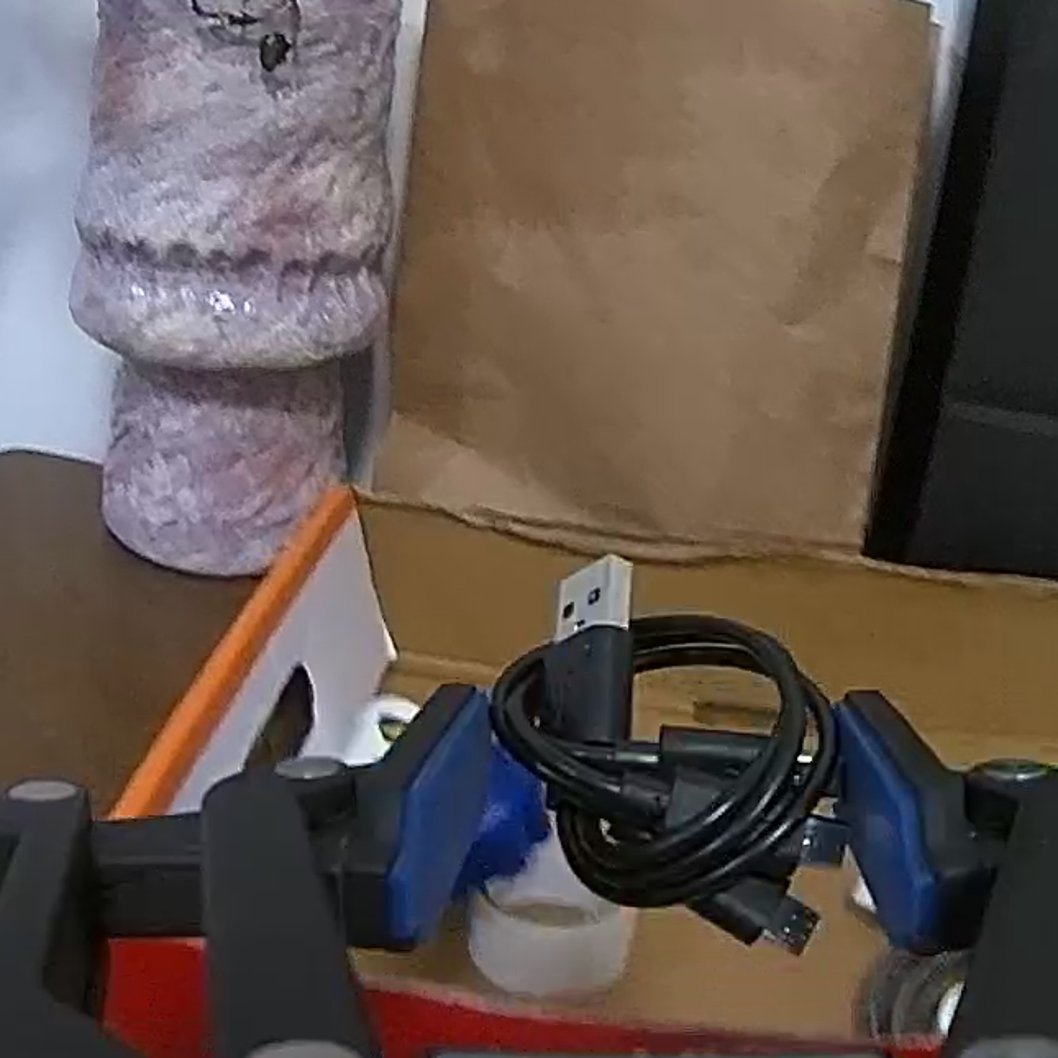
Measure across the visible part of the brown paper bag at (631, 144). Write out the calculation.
Physical span ≈ 20.4 cm
Edges: (415, 114), (914, 184)
Apparent span = √((914 - 415)² + (184 - 114)²) = 504 px
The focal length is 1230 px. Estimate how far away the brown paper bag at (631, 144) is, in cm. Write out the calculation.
Depth = focal length × physical span / apparent span = 1230 × 20.4 / 504 = 49.8 cm
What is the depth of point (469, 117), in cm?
48.2
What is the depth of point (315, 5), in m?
0.412
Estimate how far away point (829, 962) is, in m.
0.322
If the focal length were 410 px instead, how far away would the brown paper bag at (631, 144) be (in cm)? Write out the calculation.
Depth = focal length × physical span / apparent span = 410 × 20.4 / 504 = 16.6 cm
